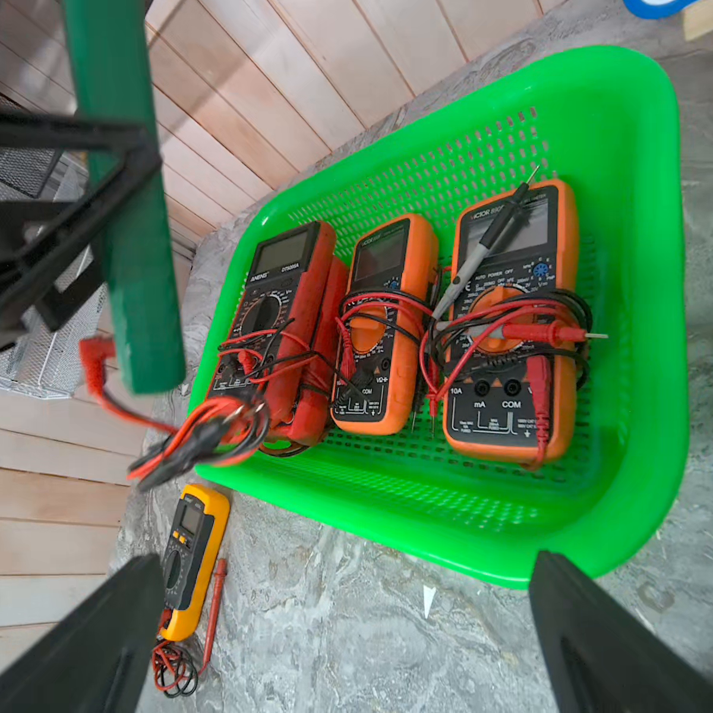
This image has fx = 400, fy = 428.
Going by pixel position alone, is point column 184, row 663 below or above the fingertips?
Below.
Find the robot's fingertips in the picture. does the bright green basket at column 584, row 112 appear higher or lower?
Higher.
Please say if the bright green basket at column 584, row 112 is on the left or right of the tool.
Right.
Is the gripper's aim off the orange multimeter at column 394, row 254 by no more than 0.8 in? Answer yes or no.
No.
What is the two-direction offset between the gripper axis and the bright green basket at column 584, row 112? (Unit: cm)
Right 14 cm, then up 10 cm.
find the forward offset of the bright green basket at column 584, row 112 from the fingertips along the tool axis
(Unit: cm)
21 cm.
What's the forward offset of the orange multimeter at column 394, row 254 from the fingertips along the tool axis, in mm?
276 mm.
